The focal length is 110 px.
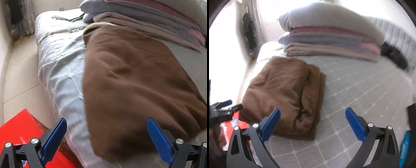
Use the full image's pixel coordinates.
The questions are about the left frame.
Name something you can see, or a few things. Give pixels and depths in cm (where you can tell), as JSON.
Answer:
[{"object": "red box", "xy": [44, 165]}, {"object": "folded brown garment", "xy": [134, 87], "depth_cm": 16.7}]

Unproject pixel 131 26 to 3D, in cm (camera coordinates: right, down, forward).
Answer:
(16.2, -34.5, 55.0)

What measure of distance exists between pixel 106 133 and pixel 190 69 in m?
0.550

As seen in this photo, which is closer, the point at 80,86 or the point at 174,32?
the point at 80,86

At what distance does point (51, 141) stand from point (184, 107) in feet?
0.675

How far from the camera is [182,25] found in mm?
524

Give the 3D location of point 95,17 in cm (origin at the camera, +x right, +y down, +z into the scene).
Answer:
(-5.1, -42.3, 58.0)

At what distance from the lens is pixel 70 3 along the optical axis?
1758 millimetres

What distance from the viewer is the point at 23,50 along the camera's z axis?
1315 millimetres

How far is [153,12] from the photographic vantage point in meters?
0.498

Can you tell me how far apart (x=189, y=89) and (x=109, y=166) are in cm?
23.9

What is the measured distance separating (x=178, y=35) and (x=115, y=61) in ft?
2.242

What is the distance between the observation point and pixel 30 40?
4.924 feet

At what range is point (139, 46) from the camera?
264mm

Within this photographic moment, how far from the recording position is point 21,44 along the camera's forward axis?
56.05 inches

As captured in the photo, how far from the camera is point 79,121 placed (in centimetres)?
22.9

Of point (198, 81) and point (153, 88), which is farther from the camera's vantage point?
point (198, 81)

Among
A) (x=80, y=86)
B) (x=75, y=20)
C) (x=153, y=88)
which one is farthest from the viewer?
(x=75, y=20)
